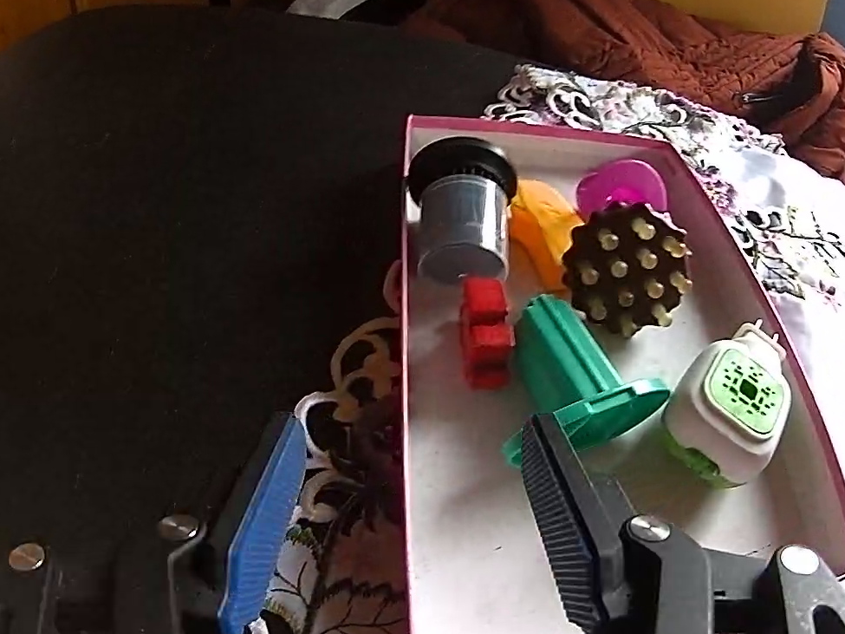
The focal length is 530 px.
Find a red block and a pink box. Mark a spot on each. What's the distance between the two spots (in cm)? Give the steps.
Red block: pixel (485, 345), depth ~ 20.9 cm
Pink box: pixel (810, 415), depth ~ 19.4 cm
Gap in the image plane ~ 16.3 cm
Depth gap = 20.9 - 19.4 = 1.5 cm
Distance = sqrt(gap in the image plane**2 + depth gap**2) = sqrt(16.3**2 + 1.5**2) = 16.4 cm
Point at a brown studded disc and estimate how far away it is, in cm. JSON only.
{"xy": [628, 271], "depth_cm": 23.1}
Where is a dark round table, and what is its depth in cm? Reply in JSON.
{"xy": [121, 198], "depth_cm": 30.9}
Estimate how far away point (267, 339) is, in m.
0.244
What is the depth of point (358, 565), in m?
0.172
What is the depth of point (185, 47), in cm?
48.1
